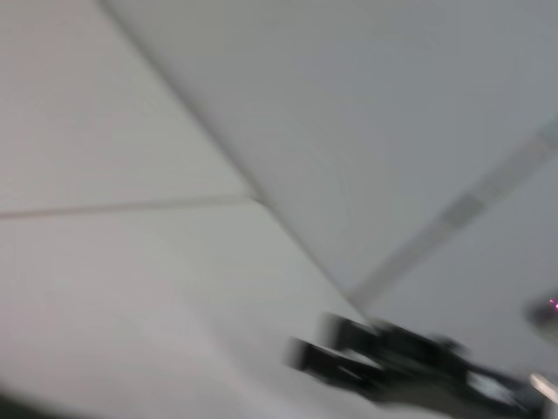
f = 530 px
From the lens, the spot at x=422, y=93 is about 0.646m away.
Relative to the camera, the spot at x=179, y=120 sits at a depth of 0.741m.
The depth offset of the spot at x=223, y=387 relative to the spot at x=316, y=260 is -0.296m.
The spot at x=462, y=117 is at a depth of 0.627m.
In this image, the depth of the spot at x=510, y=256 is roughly 0.614m.
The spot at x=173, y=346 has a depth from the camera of 0.407m.
